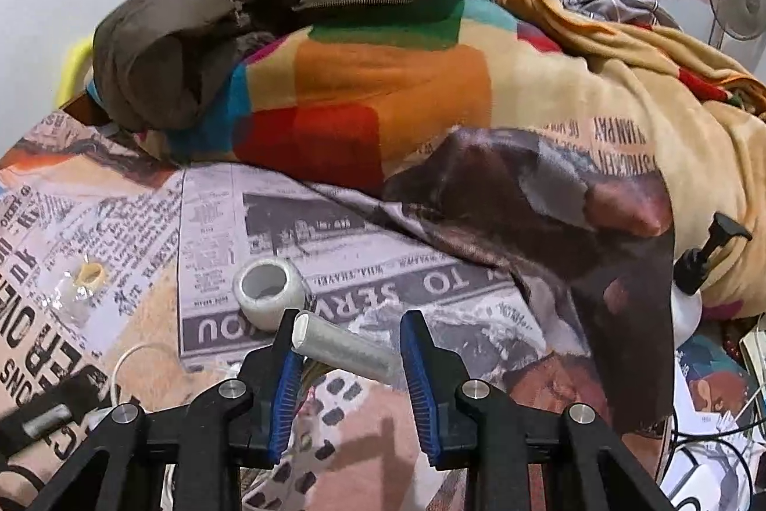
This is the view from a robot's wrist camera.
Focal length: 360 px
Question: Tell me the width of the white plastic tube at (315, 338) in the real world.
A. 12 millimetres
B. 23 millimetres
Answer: A.

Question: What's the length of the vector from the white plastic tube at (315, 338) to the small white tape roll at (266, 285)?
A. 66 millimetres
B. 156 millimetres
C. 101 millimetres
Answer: C.

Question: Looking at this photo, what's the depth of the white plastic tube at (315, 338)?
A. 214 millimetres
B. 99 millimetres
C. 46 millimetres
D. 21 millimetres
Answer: B.

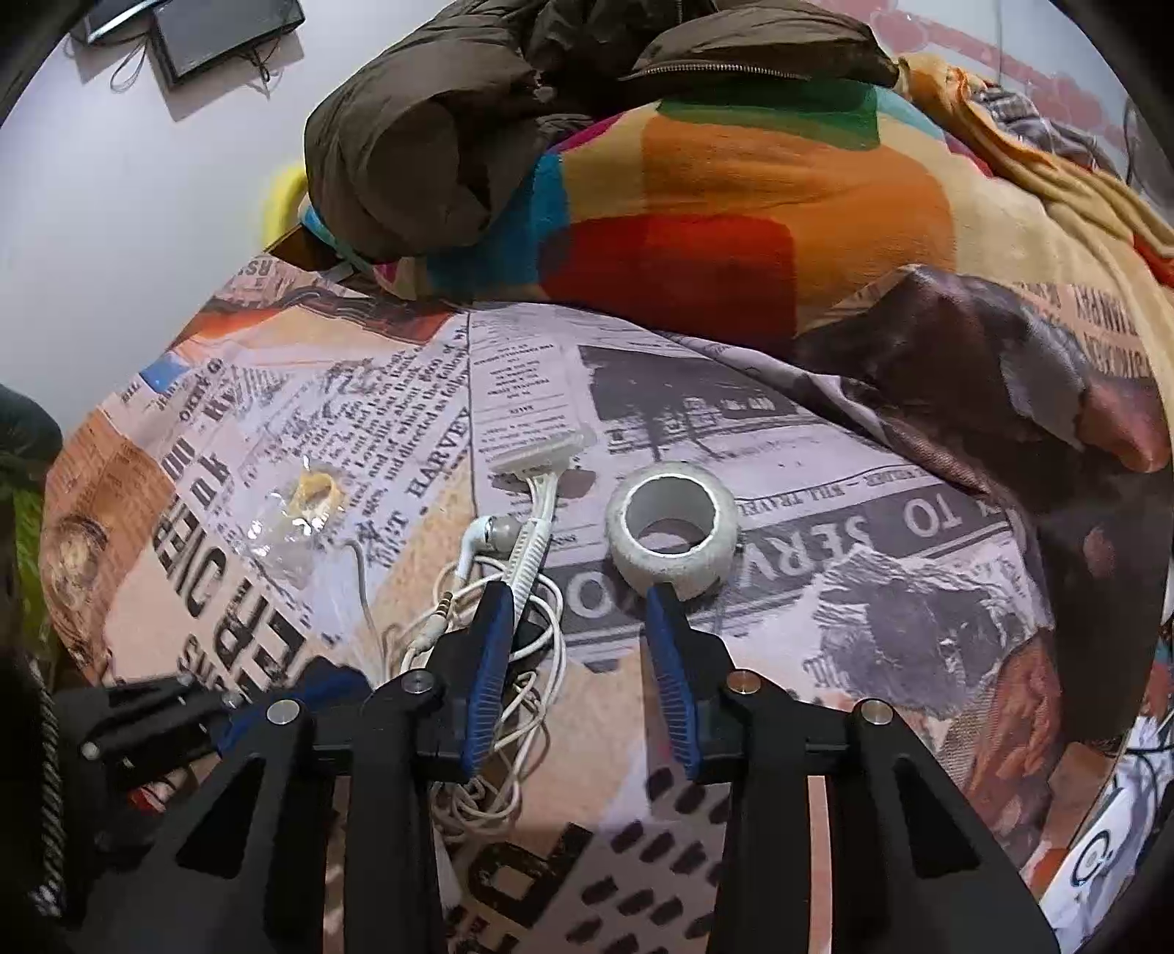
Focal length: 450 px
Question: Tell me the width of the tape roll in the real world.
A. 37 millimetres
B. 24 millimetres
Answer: A.

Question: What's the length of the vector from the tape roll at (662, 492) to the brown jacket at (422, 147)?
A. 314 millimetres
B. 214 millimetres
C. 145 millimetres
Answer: B.

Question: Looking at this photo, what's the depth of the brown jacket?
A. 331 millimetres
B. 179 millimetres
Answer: B.

